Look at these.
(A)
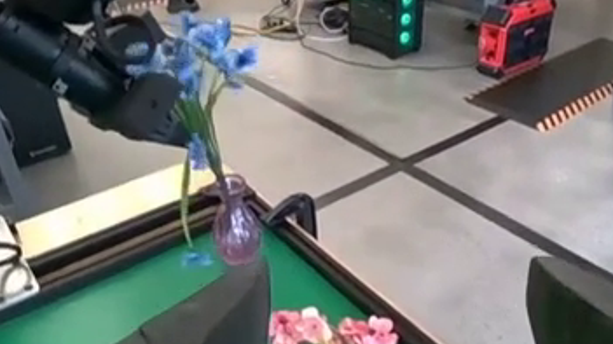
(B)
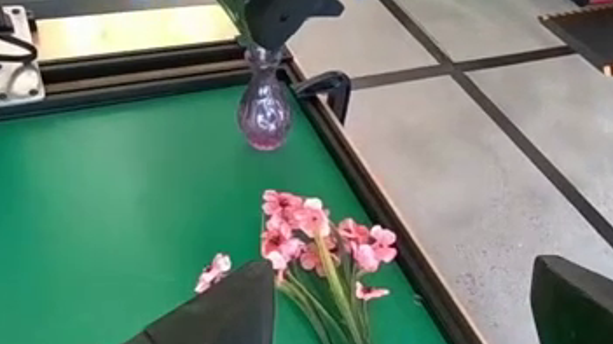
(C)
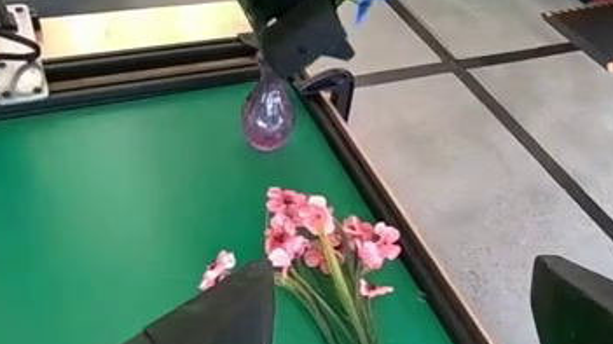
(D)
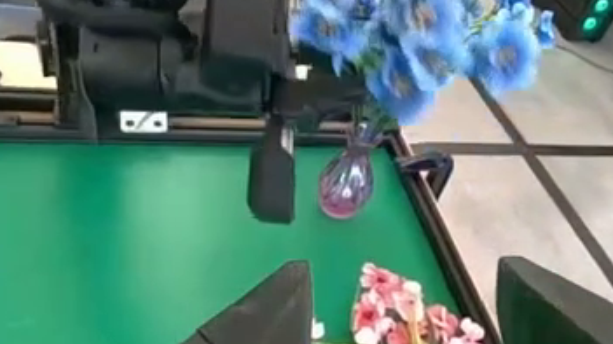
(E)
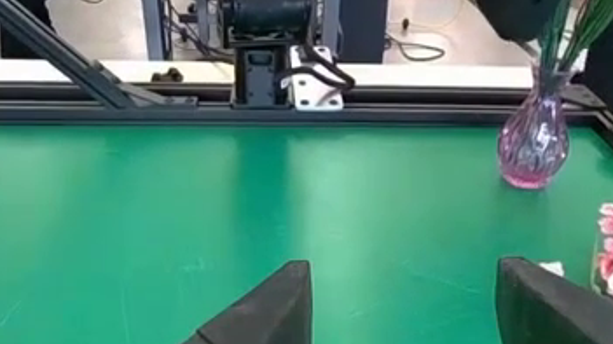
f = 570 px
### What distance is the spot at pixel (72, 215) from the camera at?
~1.5 ft

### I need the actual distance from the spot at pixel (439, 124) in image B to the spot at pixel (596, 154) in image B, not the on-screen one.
~2.0 ft

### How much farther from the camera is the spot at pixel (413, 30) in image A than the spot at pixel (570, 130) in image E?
9.4 ft

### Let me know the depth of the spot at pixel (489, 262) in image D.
~5.8 ft

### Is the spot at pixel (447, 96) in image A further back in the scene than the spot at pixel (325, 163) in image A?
Yes

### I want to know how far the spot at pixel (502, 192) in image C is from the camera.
~6.0 ft

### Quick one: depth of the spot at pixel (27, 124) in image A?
~8.1 ft

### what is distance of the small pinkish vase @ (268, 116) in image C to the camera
~2.0 ft

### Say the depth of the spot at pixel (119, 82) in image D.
~1.2 ft

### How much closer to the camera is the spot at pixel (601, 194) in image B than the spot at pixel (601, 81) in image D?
3.1 ft

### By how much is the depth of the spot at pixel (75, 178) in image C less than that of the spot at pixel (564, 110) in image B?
5.4 ft

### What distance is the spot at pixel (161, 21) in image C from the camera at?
~2.5 ft

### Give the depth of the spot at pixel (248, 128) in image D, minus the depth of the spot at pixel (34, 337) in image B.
0.8 ft

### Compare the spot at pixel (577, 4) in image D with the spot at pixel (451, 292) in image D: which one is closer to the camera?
The spot at pixel (451, 292) in image D

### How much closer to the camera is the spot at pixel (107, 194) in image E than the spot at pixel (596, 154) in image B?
5.1 ft

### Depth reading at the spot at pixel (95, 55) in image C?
~2.3 ft

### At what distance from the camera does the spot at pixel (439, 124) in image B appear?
~6.7 ft

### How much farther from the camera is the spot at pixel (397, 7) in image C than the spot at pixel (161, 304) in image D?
6.8 ft

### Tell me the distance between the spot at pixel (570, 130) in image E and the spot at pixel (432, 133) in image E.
~0.5 ft

